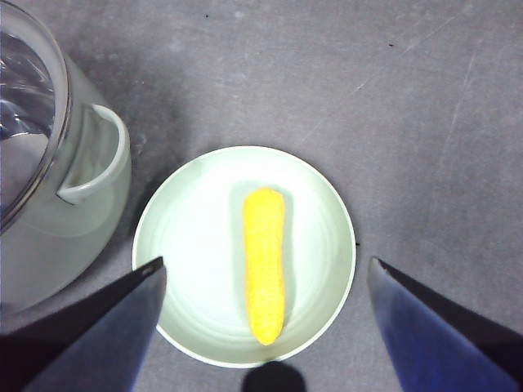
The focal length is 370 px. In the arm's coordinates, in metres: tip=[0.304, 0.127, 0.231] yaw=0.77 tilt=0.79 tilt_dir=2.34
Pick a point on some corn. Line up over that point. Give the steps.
Corn: pixel (265, 265)
Going straight down, the gripper lands at: (264, 318)
Offset right in the picture ~ 0.001 m
Offset up in the picture ~ 0.042 m
Picture right, in the arm's axes = (cos(yaw), sin(yaw)) = (cos(0.77), sin(0.77)) = (0.718, 0.696)
Picture up, in the arm's axes = (-sin(yaw), cos(yaw)) = (-0.696, 0.718)
Move = offset right * picture right + offset up * picture up = 0.001 * (0.718, 0.696) + 0.042 * (-0.696, 0.718) = (-0.029, 0.031) m
Target = tip + move = (0.304, 0.127) + (-0.029, 0.031) = (0.275, 0.158) m
Length of the move = sqrt((-0.029)**2 + 0.031**2) = 0.042 m
Lined up before the move (within 0.02 m)? 0.042 >= 0.02, so no
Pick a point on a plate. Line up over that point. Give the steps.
Plate: pixel (188, 245)
Going straight down, the gripper lands at: (264, 318)
Offset right in the picture ~ -0.075 m
Offset up in the picture ~ 0.070 m
Picture right, in the arm's axes = (cos(yaw), sin(yaw)) = (cos(0.77), sin(0.77)) = (0.718, 0.696)
Picture up, in the arm's axes = (-sin(yaw), cos(yaw)) = (-0.696, 0.718)
Move = offset right * picture right + offset up * picture up = -0.075 * (0.718, 0.696) + 0.070 * (-0.696, 0.718) = (-0.103, -0.002) m
Target = tip + move = (0.304, 0.127) + (-0.103, -0.002) = (0.201, 0.125) m
Length of the move = sqrt((-0.103)**2 + (-0.002)**2) = 0.103 m
Lined up before the move (within 0.02 m)? 0.103 >= 0.02, so no
